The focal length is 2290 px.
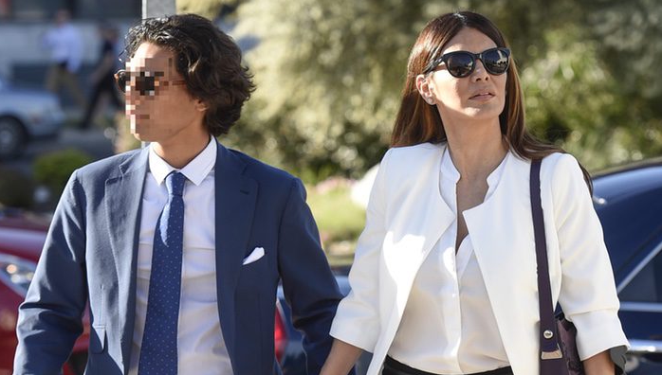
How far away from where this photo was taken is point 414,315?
5433 mm

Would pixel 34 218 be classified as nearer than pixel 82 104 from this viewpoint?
Yes

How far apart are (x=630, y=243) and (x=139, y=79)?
2.68 m

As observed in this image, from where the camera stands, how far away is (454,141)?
18.6 feet

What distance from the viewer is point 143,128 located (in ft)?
18.1

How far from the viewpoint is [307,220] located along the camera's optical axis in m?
5.77

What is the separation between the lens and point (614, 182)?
8403mm

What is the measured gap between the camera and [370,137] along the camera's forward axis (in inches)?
1252

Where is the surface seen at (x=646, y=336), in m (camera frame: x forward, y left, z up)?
(7.34, -1.01, -0.48)

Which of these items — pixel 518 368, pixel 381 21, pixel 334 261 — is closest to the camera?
pixel 518 368

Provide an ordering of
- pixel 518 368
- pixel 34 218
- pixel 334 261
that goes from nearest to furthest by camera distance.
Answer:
pixel 518 368 < pixel 334 261 < pixel 34 218

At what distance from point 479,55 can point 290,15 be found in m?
20.1

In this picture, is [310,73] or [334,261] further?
[310,73]

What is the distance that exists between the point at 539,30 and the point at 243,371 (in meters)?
20.9

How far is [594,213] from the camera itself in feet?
17.5

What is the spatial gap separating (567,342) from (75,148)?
37.0 meters

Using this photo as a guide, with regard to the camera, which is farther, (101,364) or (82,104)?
(82,104)

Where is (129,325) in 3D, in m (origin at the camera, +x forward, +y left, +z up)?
(5.31, 0.47, -0.32)

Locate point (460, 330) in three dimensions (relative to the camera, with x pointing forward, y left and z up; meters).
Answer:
(5.23, -0.30, -0.33)

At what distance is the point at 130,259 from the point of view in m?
5.37

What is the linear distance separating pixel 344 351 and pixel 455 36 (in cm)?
83

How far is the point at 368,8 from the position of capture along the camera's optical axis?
83.9 ft

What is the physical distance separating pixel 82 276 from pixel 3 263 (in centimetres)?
487
